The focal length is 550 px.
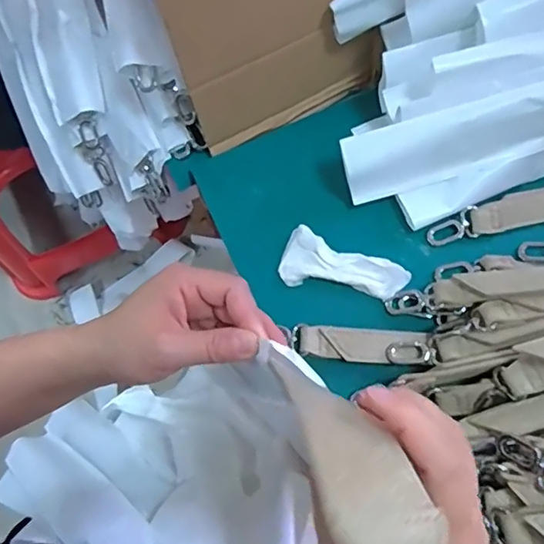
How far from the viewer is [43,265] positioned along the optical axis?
1092 mm

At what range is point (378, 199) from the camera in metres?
0.449

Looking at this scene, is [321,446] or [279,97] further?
[279,97]

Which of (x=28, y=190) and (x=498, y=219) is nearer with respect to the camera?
(x=498, y=219)

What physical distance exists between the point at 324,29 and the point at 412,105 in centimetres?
9.5

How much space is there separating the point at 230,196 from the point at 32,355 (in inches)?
8.09

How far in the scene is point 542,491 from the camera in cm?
32.4

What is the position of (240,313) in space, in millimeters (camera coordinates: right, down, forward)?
(-18, 24, 318)

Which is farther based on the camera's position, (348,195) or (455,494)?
(348,195)

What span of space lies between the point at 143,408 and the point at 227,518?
0.158 meters

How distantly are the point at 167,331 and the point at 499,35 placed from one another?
1.062ft

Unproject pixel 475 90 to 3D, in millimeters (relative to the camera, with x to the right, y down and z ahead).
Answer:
(154, -138, 417)

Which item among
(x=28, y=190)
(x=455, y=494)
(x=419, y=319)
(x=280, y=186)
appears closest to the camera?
(x=455, y=494)

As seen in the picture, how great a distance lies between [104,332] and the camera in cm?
33.1

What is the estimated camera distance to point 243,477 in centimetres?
46.2

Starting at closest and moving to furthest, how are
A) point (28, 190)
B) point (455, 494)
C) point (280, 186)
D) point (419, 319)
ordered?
point (455, 494) → point (419, 319) → point (280, 186) → point (28, 190)

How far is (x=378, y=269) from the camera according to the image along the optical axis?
0.435 meters

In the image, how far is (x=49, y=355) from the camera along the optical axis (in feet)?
1.114

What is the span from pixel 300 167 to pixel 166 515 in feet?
1.039

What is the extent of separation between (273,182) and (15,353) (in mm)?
242

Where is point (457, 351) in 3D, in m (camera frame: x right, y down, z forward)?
(0.132, 0.057, 0.391)

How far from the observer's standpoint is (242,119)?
1.536ft

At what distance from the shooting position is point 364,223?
45.4cm
